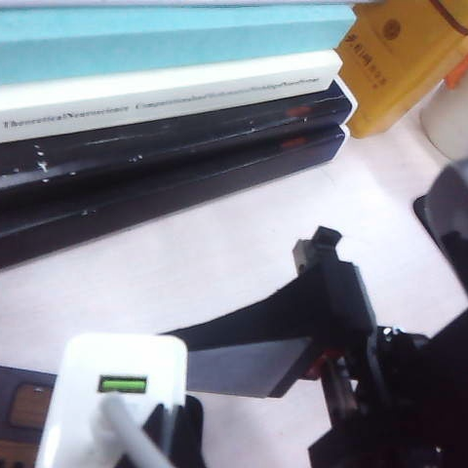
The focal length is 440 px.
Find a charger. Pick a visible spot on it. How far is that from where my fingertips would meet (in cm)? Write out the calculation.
Where the fingertips would meet: at (169, 412), depth ≈ 9.5 cm
Charger: at (114, 377), depth ≈ 11.3 cm
Forward = object depth - fingertip depth = 11.3 - 9.5 = 1.8 cm
Right of the fingertips ≈ -1.6 cm
Down from the fingertips ≈ -0.1 cm
Distance = sqrt(forward^2 + right^2 + down^2) = sqrt(1.8^2 + (-1.6)^2 + (-0.1)^2) = 2.4 cm
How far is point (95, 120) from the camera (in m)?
0.214
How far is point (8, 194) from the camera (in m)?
0.191
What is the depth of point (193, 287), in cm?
25.4
